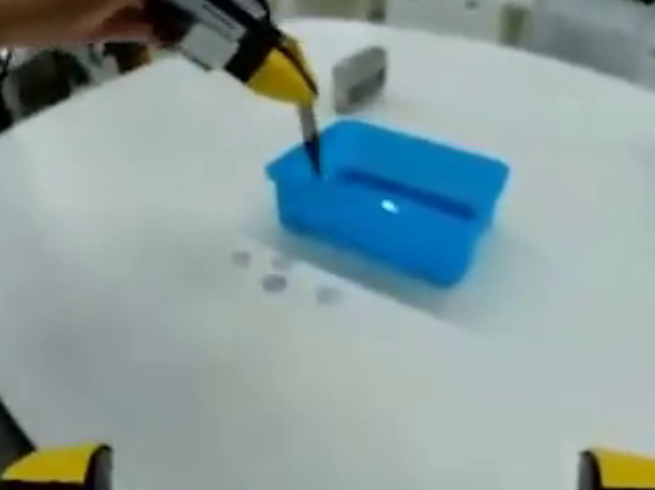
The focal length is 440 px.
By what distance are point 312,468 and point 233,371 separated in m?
0.078

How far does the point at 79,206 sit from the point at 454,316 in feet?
1.210

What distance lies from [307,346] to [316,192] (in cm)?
11.5

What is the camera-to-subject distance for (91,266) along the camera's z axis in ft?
1.063

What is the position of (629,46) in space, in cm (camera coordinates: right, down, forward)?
(99.7, -65.7, 108.2)

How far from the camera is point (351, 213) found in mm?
312

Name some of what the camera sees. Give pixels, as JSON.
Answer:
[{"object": "dark tweezers", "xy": [309, 145]}]

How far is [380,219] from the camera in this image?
299mm

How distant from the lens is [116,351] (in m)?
0.259

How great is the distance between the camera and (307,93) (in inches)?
11.02

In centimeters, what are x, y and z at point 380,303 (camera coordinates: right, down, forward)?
(3.5, 4.0, 29.3)

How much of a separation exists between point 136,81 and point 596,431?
2.797 feet

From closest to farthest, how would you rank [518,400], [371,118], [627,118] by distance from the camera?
[518,400]
[371,118]
[627,118]

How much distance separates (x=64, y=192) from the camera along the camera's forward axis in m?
0.422

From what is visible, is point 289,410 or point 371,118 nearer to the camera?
point 289,410

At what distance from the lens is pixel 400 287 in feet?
1.000

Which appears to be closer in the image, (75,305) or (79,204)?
(75,305)

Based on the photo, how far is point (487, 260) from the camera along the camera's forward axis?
325mm
